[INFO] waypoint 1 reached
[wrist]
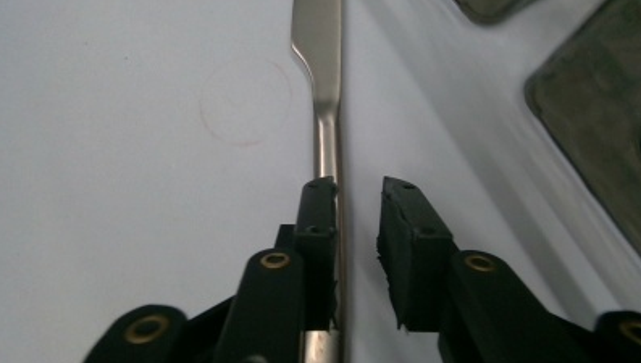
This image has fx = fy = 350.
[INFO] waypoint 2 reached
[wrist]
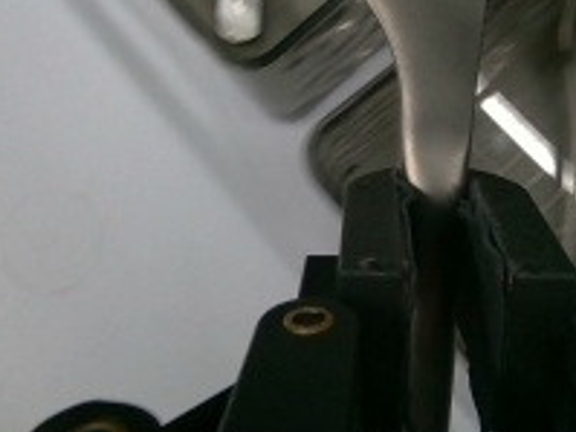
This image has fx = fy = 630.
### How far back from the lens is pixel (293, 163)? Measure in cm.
It's roughly 23.7 cm from the lens.

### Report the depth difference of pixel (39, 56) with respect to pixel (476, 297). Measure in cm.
About 17.3 cm further away.

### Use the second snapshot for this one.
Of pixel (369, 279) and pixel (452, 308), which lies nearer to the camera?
Pixel (369, 279) is nearer the lens.

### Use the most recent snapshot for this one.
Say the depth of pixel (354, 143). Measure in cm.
About 23.5 cm.

